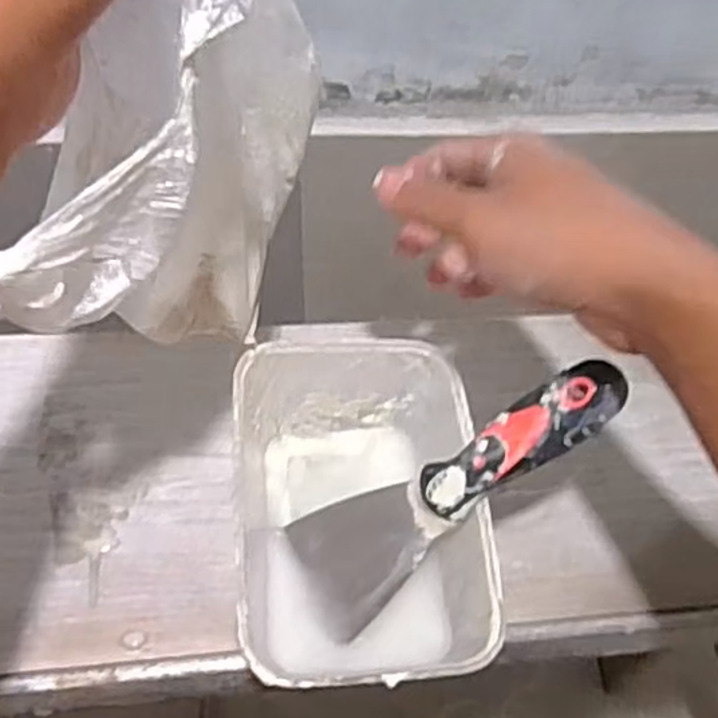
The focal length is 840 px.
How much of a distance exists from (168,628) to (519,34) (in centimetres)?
57.0

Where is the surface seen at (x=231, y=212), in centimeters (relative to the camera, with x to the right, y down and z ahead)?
(-5.7, -6.5, 37.5)

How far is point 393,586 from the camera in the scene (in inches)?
16.35

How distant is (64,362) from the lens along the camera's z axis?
50.5cm

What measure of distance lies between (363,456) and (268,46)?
23.7cm

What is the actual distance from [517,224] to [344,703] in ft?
4.214

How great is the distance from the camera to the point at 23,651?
1.346 feet

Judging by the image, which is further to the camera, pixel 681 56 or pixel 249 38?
pixel 681 56

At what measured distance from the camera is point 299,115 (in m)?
0.396

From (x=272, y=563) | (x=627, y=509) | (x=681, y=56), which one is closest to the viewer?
(x=272, y=563)

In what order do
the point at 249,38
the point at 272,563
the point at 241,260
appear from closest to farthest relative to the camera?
the point at 249,38
the point at 241,260
the point at 272,563

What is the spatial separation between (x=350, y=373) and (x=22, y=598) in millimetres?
206

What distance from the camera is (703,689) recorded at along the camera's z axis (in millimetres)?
1475

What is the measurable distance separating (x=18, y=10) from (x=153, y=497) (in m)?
0.295

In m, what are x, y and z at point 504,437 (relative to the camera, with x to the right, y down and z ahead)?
(0.067, 0.036, 0.392)

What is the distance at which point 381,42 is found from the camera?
0.730 m

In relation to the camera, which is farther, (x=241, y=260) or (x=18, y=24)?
(x=241, y=260)

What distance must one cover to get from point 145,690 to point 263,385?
0.543ft

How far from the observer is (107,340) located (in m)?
0.512

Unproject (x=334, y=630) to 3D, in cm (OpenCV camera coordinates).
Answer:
(-1.3, 13.7, 42.5)

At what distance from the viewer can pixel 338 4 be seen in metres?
0.700

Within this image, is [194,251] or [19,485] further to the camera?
[19,485]

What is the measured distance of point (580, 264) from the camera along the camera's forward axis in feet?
1.039
